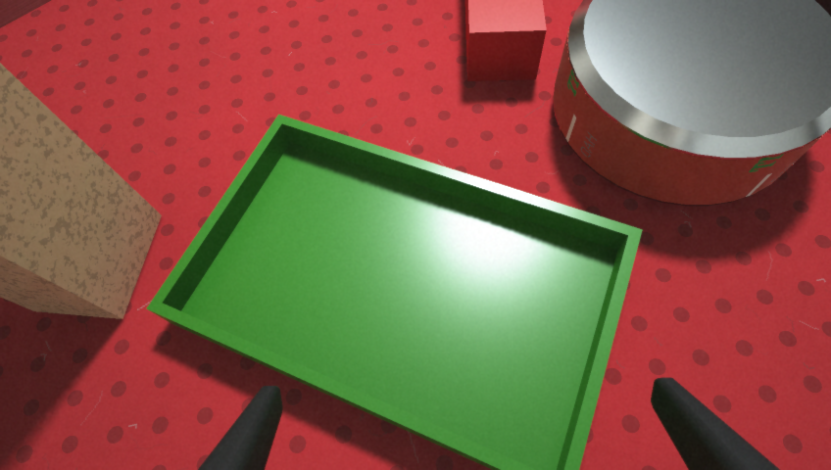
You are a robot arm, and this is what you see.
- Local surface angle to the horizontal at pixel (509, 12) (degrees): 0 deg
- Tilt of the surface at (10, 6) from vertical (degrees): 0 deg
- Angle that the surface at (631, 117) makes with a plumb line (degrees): 45 deg
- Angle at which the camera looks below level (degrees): 63 deg
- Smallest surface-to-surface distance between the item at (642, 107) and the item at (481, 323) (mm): 18 mm
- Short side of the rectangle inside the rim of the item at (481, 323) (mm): 72 mm
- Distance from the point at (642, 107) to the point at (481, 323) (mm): 79 mm
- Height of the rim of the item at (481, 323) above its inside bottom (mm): 11 mm
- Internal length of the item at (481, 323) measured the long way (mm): 121 mm
